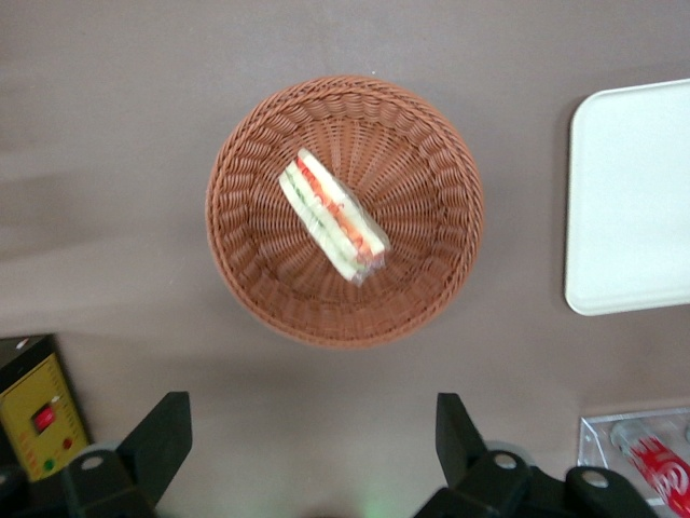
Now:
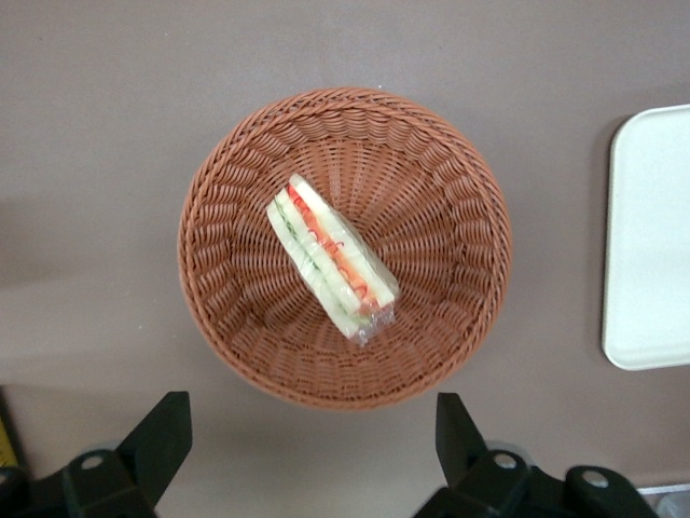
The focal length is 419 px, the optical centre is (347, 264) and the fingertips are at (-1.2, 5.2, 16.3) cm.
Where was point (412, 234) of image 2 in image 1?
[401, 199]
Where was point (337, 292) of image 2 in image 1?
[339, 244]
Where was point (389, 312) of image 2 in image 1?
[380, 259]
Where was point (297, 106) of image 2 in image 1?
[304, 91]
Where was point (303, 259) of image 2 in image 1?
[310, 219]
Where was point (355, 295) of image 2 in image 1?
[353, 246]
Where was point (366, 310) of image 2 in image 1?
[361, 257]
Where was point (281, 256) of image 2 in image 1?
[291, 218]
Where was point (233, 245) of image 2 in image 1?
[250, 210]
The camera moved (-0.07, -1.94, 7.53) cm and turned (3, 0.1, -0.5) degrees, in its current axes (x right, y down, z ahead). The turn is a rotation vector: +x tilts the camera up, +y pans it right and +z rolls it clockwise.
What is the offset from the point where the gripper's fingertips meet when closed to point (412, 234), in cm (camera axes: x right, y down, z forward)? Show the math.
Same point in image 1: (401, 199)
Lens distortion: small, but the parallax is too slight for a reliable depth
Depth ~ 39.9 cm
Right of the camera = (x - centre x) * depth / focal length = (412 - 347) * 39.9 / 419 = 6.2 cm
Down from the camera = (y - centre y) * depth / focal length = (234 - 264) * 39.9 / 419 = -2.9 cm
Offset = (right, down, depth) - fingertips = (6.2, -2.9, 39.9) - (-1.2, 5.2, 16.3) = (7.4, -8.1, 23.6) cm
Between the fingers? no
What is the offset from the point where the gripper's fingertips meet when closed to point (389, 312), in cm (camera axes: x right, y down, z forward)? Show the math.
Same point in image 1: (380, 259)
Lens distortion: small
With the camera's turn undone = (380, 259) rotated by (-3, -0.1, 0.5) degrees = (379, 281)
Parallax in y = 281 - 312 = -31 px
Pixels from centre = 281 - 264 = 17 px
Depth = (focal length * move down - pixels from centre * move ahead) / parallax = (419 * (-1.94) - 17 * 7.53) / (-31) = (-812.86 - 128.01) / (-31) = -940.87 / (-31) = 30.4 cm
Right of the camera = (x - centre x) * depth / focal length = (389 - 347) * 30.4 / 419 = 3.0 cm
Down from the camera = (y - centre y) * depth / focal length = (312 - 264) * 30.4 / 419 = 3.5 cm
Offset = (right, down, depth) - fingertips = (3.0, 3.5, 30.4) - (-1.2, 5.2, 16.3) = (4.2, -1.7, 14.1) cm
Between the fingers? no
